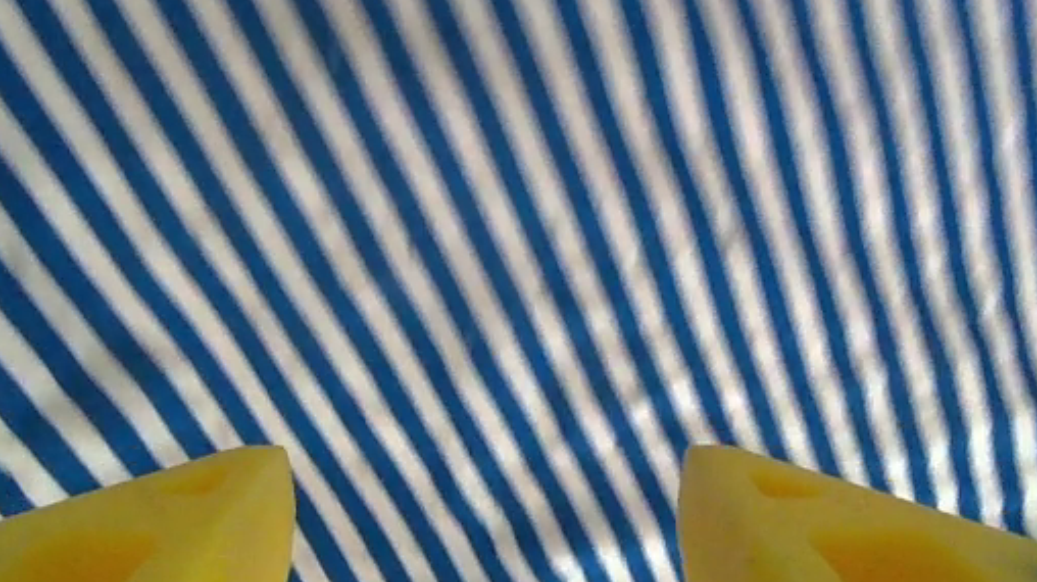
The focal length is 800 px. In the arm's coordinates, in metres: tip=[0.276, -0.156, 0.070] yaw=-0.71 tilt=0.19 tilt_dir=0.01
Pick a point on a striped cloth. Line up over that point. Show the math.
Striped cloth: at (478, 105)
Going straight down, the gripper lands at: (439, 285)
Gap right in the picture ≈ 0.007 m
Gap up in the picture ≈ 0.034 m
Picture right, in the arm's axes = (cos(yaw), sin(yaw)) = (cos(-0.71), sin(-0.71)) = (0.758, -0.652)
Picture up, in the arm's axes = (-sin(yaw), cos(yaw)) = (0.652, 0.758)
Move = gap right × picture right + gap up × picture up = 0.007 × (0.758, -0.652) + 0.034 × (0.652, 0.758) = (0.027, 0.021) m
Goal = tip + move = (0.276, -0.156) + (0.027, 0.021) = (0.303, -0.135) m
Distance to move = √(0.027² + 0.021²) = 0.034 m
Already lined up (within 0.02 m)? 0.034 ≥ 0.02, so no
